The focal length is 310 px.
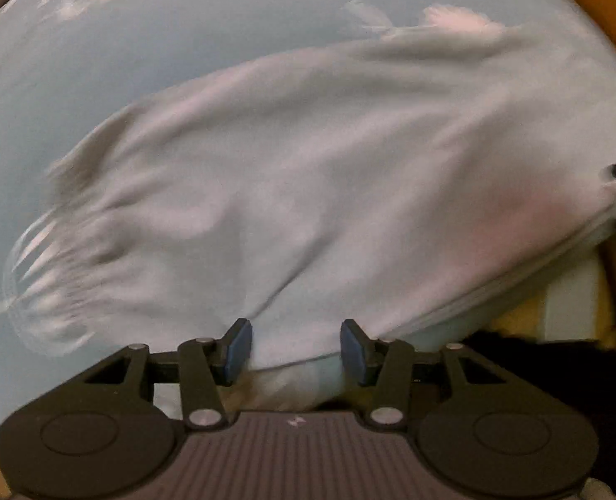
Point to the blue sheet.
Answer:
(92, 56)

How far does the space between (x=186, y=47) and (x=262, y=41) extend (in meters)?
0.066

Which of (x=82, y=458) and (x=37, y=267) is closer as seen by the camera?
(x=82, y=458)

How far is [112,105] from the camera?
0.622 ft

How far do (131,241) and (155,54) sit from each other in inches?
6.93

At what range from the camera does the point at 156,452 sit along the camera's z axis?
4.5 cm

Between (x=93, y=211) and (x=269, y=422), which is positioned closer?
(x=269, y=422)

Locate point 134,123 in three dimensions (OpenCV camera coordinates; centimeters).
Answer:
(-11.0, -8.2, 16.5)

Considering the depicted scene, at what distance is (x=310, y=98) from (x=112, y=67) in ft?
0.621

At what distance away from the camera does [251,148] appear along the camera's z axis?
176 millimetres

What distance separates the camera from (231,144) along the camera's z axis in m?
0.175

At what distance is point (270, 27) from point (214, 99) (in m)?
0.120

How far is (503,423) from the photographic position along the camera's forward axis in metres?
0.051

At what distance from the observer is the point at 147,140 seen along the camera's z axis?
0.542 feet

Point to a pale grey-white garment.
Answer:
(319, 172)

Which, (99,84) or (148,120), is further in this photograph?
(99,84)

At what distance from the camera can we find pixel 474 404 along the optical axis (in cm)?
6.0

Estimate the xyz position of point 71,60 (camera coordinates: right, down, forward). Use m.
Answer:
(-0.242, -0.198, 0.204)

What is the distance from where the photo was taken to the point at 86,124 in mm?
183
